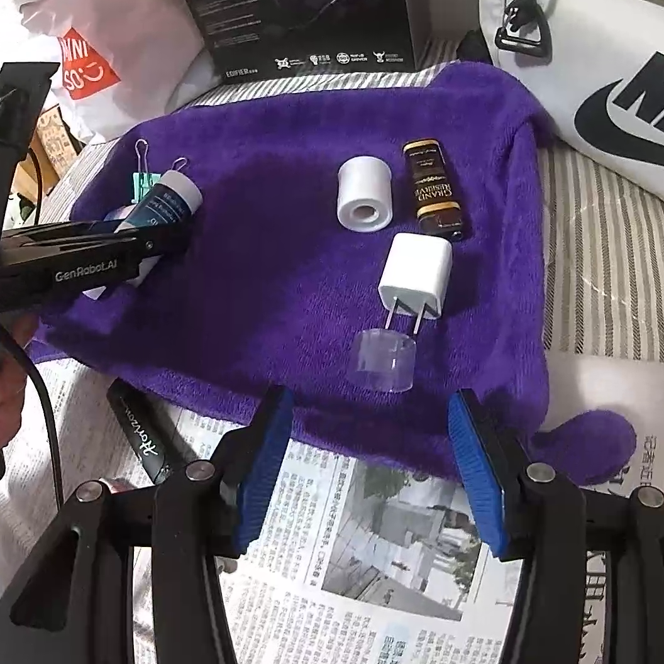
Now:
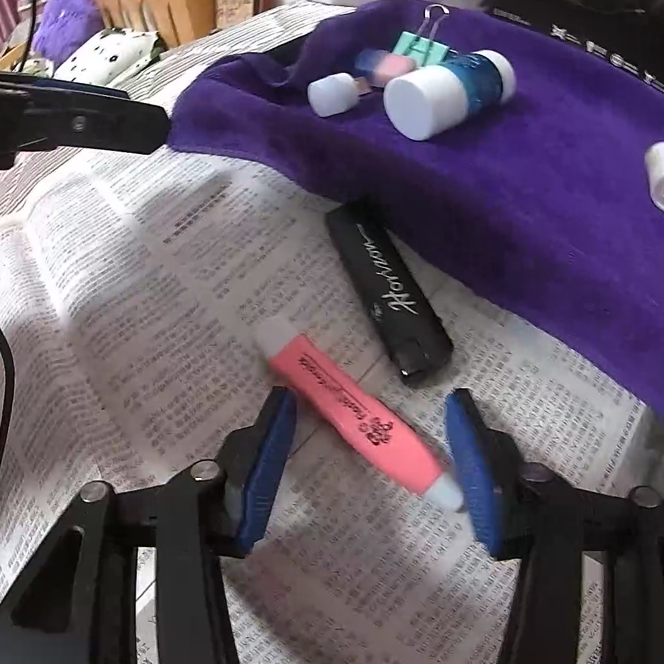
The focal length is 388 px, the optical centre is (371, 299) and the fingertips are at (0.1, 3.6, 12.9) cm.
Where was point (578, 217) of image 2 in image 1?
[263, 305]
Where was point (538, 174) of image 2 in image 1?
[230, 275]
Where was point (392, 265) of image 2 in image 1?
[141, 421]
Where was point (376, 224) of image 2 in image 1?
[130, 389]
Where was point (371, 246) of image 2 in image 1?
[128, 412]
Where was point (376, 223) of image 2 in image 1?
[130, 387]
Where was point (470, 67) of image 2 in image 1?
[151, 206]
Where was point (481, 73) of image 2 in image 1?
[160, 207]
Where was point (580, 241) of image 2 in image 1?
[258, 339]
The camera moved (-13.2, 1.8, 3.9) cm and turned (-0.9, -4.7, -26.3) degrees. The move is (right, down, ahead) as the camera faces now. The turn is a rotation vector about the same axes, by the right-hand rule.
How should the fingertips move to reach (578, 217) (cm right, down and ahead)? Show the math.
Match in image 1: (263, 305)
Lens distortion: too large to triangulate
Estimated depth ~ 16.4 cm
Right of the camera ~ 10.0 cm
Down from the camera ~ -3.9 cm
Offset = (right, down, depth) - fingertips = (10.0, -3.9, 16.4) - (0.1, 3.6, 12.9) = (9.9, -7.5, 3.5) cm
Would the fingertips close on that exact spot? no
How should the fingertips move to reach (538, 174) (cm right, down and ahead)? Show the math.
Match in image 1: (230, 275)
Lens distortion: too large to triangulate
Estimated depth ~ 18.0 cm
Right of the camera ~ 8.7 cm
Down from the camera ~ -6.5 cm
Offset = (right, down, depth) - fingertips = (8.7, -6.5, 18.0) - (0.1, 3.6, 12.9) = (8.6, -10.1, 5.1) cm
Would the fingertips close on that exact spot? no
